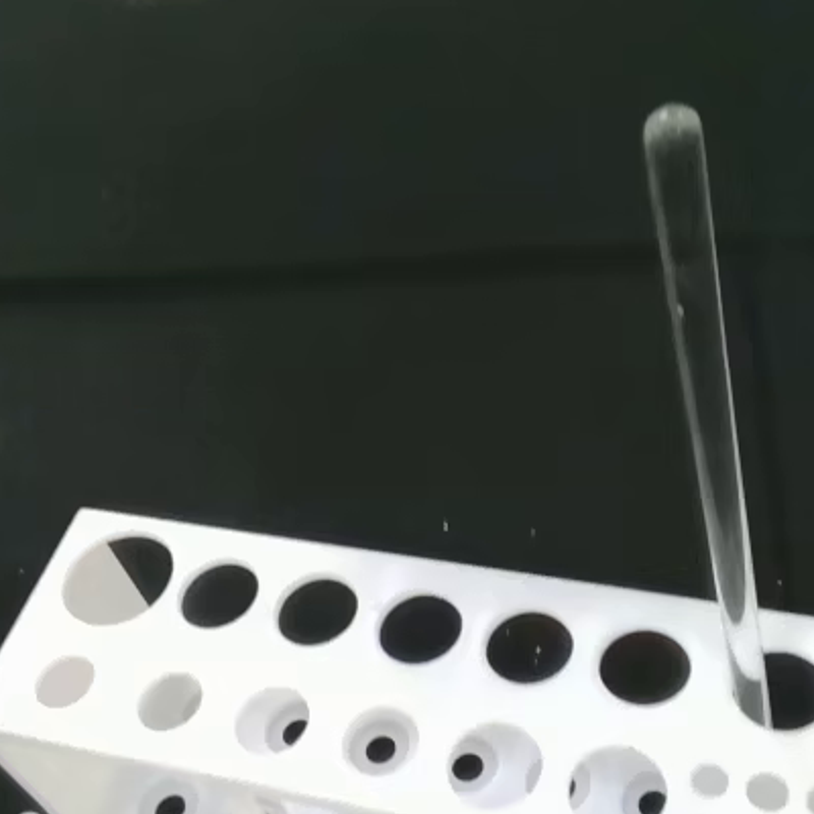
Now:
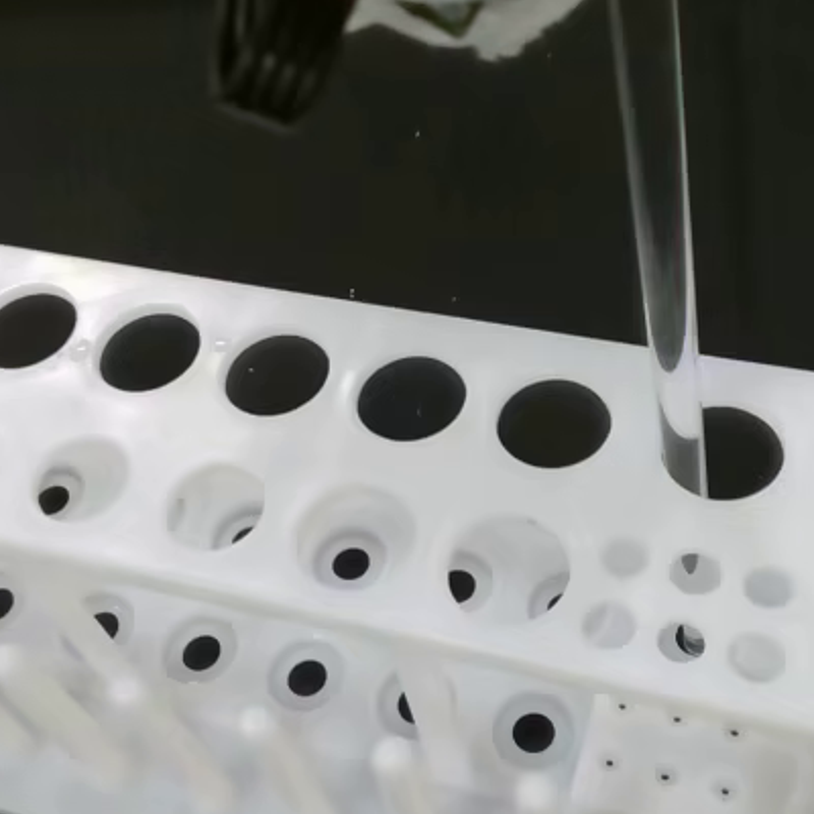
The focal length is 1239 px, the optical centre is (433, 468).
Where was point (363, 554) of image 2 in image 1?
[477, 758]
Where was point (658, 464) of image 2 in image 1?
[730, 701]
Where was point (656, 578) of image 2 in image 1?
[735, 797]
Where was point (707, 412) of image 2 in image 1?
[767, 657]
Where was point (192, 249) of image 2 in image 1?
[315, 490]
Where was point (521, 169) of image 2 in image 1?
[590, 415]
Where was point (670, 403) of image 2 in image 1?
[738, 651]
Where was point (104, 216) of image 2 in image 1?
[240, 464]
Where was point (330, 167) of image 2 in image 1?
[428, 416]
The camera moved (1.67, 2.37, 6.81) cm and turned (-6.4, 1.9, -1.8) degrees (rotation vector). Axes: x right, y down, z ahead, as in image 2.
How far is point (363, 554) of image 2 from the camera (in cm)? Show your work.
Match in image 1: (477, 758)
Lens distortion: small
Corrected for the turn = (477, 758) rotated by (6.4, -1.9, 1.8) degrees = (429, 616)
Shift in x = 429 − 363 = 66 px
Pixels from centre = 429 − 433 = -4 px
Depth = (focal length × move right − pixels from centre × move ahead) / shift = (1239 × 1.67 − (-4) × 6.81) / 66 = (2069.13 − (-27.24)) / 66 = 2096.37 / 66 = 31.8 cm
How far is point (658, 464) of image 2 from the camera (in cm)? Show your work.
Match in image 1: (730, 701)
Lens distortion: small
Corrected for the turn = (730, 701) rotated by (6.4, -1.9, 1.8) degrees = (678, 567)
Shift in y = 567 − 464 = 103 px
Pixels from centre = 567 − 468 = 99 px
Depth = (focal length × move down − pixels from centre × move ahead) / shift = (1239 × 2.37 − 99 × 6.81) / 103 = (2936.43 − 674.19) / 103 = 2262.24 / 103 = 22.0 cm
